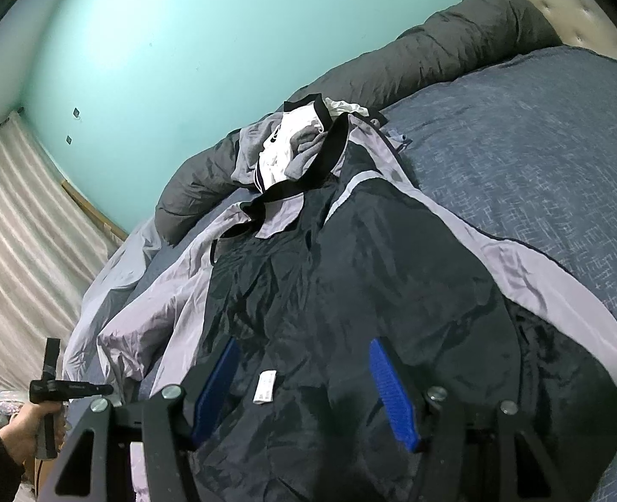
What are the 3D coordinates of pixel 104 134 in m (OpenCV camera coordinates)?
(-1.305, -0.797, 1.200)

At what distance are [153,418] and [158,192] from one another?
5.788 ft

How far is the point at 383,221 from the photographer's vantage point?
0.218 metres

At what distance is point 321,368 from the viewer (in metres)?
0.176

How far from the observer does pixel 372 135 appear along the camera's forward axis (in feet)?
1.218

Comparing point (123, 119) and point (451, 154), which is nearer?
point (451, 154)

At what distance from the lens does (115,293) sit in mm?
989

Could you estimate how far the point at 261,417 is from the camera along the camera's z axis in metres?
0.153

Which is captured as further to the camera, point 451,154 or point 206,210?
point 206,210

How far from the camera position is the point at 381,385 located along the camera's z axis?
0.092 m

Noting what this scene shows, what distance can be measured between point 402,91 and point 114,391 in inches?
40.06

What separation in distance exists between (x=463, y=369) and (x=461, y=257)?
86 mm

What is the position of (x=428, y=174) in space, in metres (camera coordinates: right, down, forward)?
(0.169, -0.111, 0.334)

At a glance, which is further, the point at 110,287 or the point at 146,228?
the point at 146,228

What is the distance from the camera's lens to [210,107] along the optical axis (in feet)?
3.622

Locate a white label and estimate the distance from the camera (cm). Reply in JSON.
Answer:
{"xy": [265, 387], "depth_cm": 17.3}

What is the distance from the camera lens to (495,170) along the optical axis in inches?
9.92

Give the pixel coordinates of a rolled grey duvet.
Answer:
(432, 53)

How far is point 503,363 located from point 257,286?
0.300m
